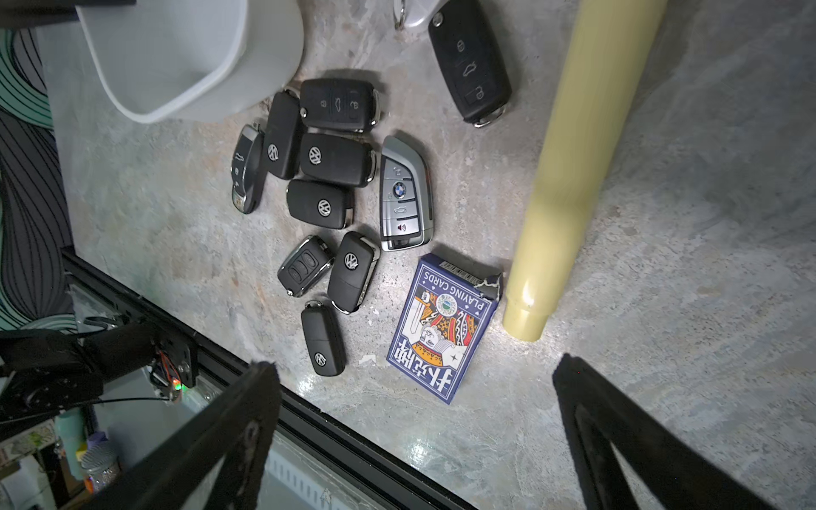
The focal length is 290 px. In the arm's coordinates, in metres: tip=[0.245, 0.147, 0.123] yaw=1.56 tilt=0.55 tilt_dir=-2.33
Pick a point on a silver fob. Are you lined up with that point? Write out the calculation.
Silver fob: at (406, 202)
Spot straight below the gripper: (477, 320)
Offset right in the picture ≈ -0.054 m
Offset up in the picture ≈ 0.072 m
Picture right, in the arm's axes = (cos(yaw), sin(yaw)) = (cos(1.56), sin(1.56)) = (0.011, 1.000)
Picture up, in the arm's axes = (-sin(yaw), cos(yaw)) = (-1.000, 0.011)
Move = offset right · picture right + offset up · picture up = -0.054 · (0.011, 1.000) + 0.072 · (-1.000, 0.011) = (-0.073, -0.053) m
Goal = tip + move = (0.245, 0.147) + (-0.073, -0.053) = (0.172, 0.094) m
Distance to move = √((-0.073)² + (-0.053)²) = 0.090 m
Lined up (within 0.02 m)? 0.090 ≥ 0.02, so no
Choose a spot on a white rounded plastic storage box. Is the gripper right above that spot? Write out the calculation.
White rounded plastic storage box: at (168, 48)
Spot straight below the gripper: (477, 320)
Offset right in the picture ≈ -0.288 m
Offset up in the picture ≈ 0.209 m
Picture right, in the arm's axes = (cos(yaw), sin(yaw)) = (cos(1.56), sin(1.56)) = (0.011, 1.000)
Picture up, in the arm's axes = (-sin(yaw), cos(yaw)) = (-1.000, 0.011)
Move = offset right · picture right + offset up · picture up = -0.288 · (0.011, 1.000) + 0.209 · (-1.000, 0.011) = (-0.212, -0.286) m
Goal = tip + move = (0.245, 0.147) + (-0.212, -0.286) = (0.033, -0.139) m
Distance to move = √((-0.212)² + (-0.286)²) = 0.356 m
Lined up (within 0.02 m)? 0.356 ≥ 0.02, so no
